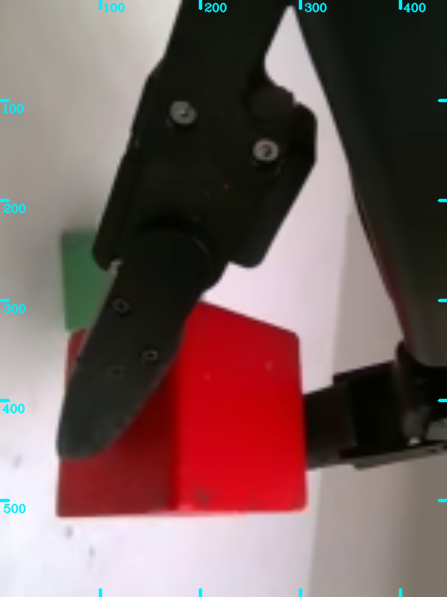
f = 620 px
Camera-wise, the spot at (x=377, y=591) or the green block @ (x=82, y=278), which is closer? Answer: The green block @ (x=82, y=278).
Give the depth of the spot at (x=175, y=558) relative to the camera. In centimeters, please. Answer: Roughly 32.6 centimeters.
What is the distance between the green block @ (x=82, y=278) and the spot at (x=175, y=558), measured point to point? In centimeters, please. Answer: Roughly 16.7 centimeters.
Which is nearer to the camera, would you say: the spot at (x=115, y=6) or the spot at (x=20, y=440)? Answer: The spot at (x=20, y=440).
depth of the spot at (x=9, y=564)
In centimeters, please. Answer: Roughly 23.6 centimeters.
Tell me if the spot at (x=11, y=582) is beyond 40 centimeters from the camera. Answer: No.
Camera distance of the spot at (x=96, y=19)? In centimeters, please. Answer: Roughly 26.7 centimeters.
